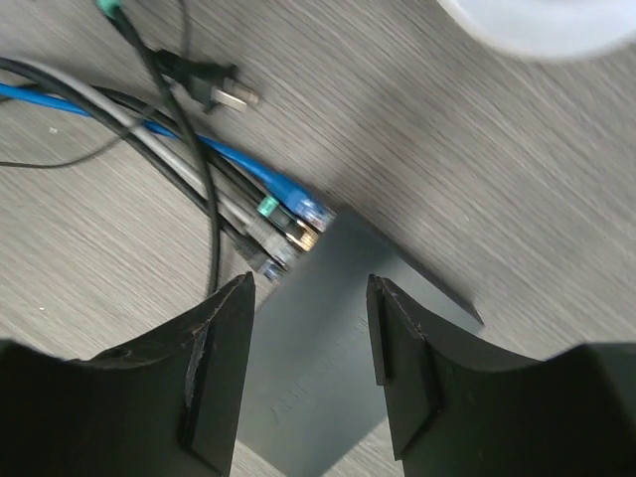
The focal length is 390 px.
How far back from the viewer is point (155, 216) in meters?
0.241

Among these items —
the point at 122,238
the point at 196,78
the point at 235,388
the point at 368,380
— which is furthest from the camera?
the point at 122,238

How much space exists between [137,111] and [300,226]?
0.107m

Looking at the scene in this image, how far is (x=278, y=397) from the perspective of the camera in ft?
0.767

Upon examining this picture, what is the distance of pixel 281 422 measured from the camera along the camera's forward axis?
0.783ft

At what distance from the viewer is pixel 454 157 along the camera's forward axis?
0.683 ft

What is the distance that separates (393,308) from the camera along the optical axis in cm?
11.0

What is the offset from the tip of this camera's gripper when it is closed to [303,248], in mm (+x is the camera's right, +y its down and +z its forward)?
(-6, -12, 64)

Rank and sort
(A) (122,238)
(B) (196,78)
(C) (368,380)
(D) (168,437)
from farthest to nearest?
(A) (122,238)
(C) (368,380)
(B) (196,78)
(D) (168,437)

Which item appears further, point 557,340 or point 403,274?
point 557,340

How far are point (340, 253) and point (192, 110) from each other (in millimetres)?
117

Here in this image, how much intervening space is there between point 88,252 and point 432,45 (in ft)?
0.794

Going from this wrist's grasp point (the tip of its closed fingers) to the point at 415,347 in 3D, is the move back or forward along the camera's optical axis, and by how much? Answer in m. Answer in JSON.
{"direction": "back", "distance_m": 0.066}

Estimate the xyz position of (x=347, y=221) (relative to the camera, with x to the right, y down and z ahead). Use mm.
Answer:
(14, -9, 200)

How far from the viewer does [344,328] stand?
0.708 ft

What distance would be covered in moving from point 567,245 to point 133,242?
0.258 meters

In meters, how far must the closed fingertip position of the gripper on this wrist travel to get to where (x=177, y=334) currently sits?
0.069

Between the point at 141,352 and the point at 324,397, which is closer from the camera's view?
the point at 141,352

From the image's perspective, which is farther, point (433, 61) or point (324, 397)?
point (324, 397)

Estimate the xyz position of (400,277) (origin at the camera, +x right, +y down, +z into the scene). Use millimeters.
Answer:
(43, 21, 205)

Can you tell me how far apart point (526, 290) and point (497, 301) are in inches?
0.66

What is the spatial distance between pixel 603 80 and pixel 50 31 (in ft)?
0.975

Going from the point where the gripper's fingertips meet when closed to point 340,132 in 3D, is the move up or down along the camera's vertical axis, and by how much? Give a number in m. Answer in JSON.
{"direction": "up", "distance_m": 0.076}

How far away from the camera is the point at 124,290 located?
10.15 inches

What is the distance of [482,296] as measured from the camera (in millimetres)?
226

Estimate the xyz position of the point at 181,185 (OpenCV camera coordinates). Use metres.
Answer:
(-0.075, -0.029, 0.212)

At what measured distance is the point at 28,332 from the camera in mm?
278
